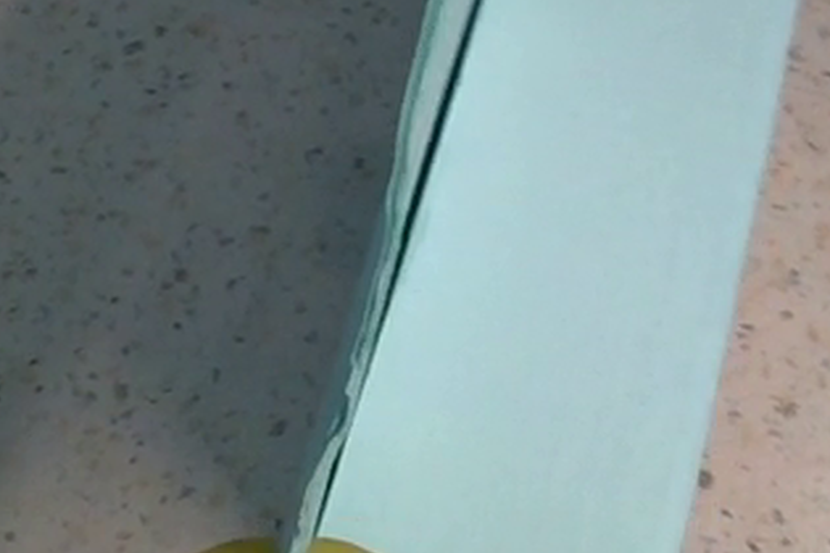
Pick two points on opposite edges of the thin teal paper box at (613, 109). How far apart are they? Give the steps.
Actual size: about 4.4 cm
Endpoints: (417, 58), (769, 151)
Apparent size = sqrt((769 - 417)^2 + (151 - 58)^2) = 364 px
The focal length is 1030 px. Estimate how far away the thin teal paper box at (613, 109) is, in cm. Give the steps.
Depth = focal length * actual size / apparent size = 1030 * 4.4 / 364 = 12.5 cm
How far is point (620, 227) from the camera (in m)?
0.121
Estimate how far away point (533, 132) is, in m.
0.124
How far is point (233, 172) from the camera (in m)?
0.240
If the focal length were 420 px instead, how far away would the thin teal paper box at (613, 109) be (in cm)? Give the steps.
Depth = focal length * actual size / apparent size = 420 * 4.4 / 364 = 5.1 cm
